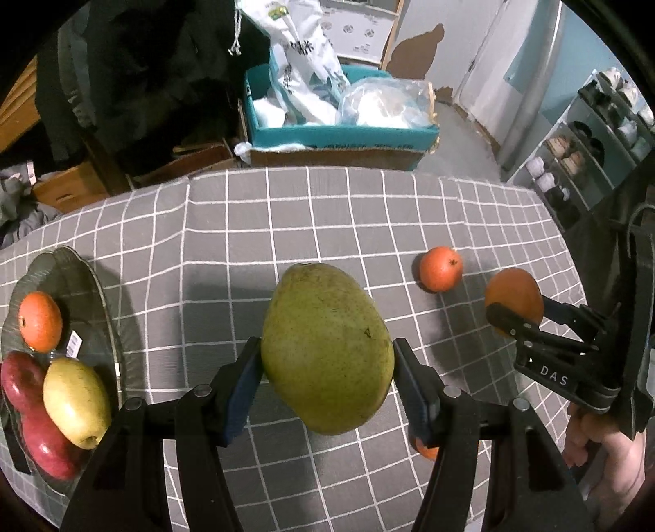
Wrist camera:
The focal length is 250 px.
Prompt: Compute the depth of point (x=453, y=211) in camera coordinates. Give it in mm. Number only.
Response: 277

Prompt: Which is further into the scene, point (x=521, y=344) or point (x=202, y=215)?
Response: point (x=202, y=215)

Prompt: Checking: how far is point (x=528, y=281) from my camera right now? Give it in mm. Number only.
Response: 162

Prompt: What distance is point (x=418, y=422) from the camera at? Give it in mm. Number only.
Response: 70

Prompt: Is point (x=355, y=247) more in the foreground than point (x=331, y=318)?
Response: no

